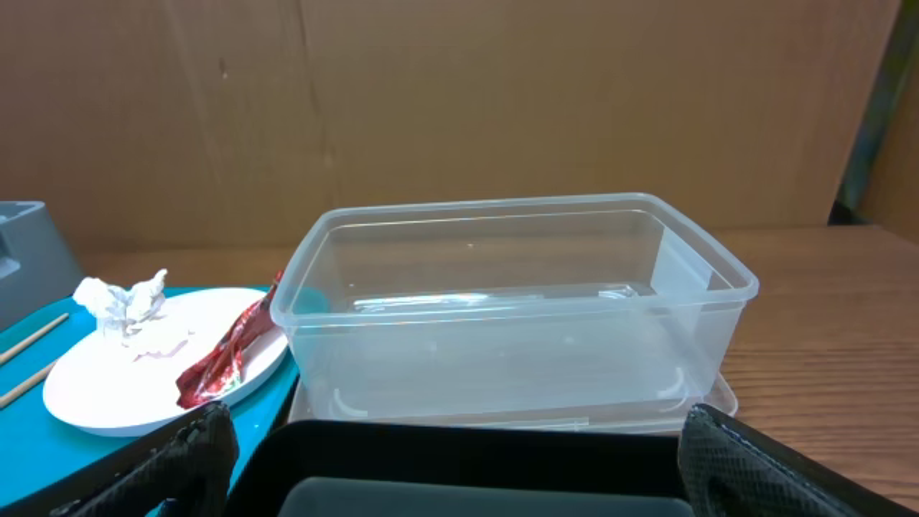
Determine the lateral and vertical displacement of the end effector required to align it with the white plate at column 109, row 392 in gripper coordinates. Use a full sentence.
To center the white plate at column 109, row 392 on the tool axis, the gripper moves 275 millimetres to the left and 178 millimetres down.
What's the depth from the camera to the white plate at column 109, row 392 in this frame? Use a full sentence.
The white plate appears at a camera distance of 365 millimetres.
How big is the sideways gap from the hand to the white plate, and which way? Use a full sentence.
Measured left/right from the fingertips, the white plate sits 275 millimetres to the left.
